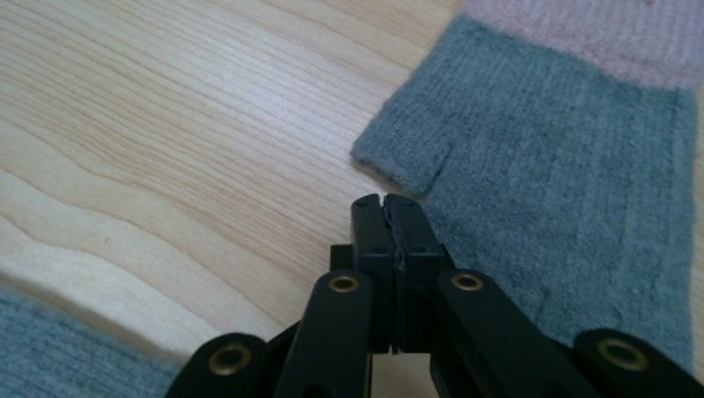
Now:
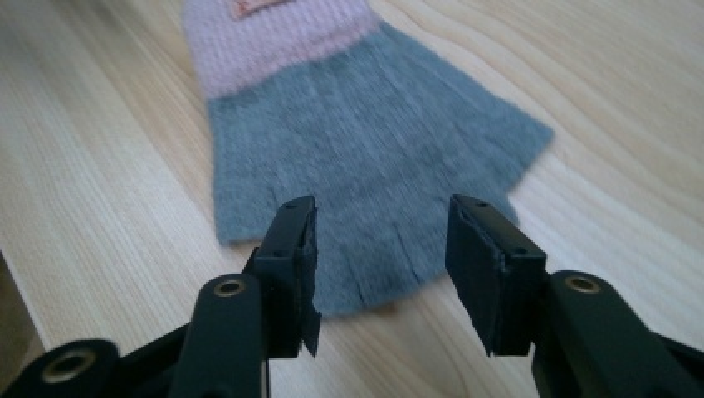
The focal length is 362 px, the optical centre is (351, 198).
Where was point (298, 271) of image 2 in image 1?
on the gripper
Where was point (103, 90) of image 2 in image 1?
out of view
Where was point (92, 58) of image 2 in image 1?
out of view
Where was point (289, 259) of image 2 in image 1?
on the gripper
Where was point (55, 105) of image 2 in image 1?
out of view
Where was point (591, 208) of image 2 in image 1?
out of view
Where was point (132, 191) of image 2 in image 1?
out of view
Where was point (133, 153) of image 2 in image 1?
out of view
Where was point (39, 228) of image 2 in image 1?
out of view
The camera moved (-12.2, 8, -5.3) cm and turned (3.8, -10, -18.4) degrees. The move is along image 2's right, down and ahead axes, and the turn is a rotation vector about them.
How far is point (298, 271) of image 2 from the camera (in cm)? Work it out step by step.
In image 1: it moves with the camera, so can't triangulate
Depth by eye ≈ 7.4 cm
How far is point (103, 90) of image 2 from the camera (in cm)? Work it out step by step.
In image 1: out of view, so can't triangulate
Depth by eye ≈ 19.3 cm
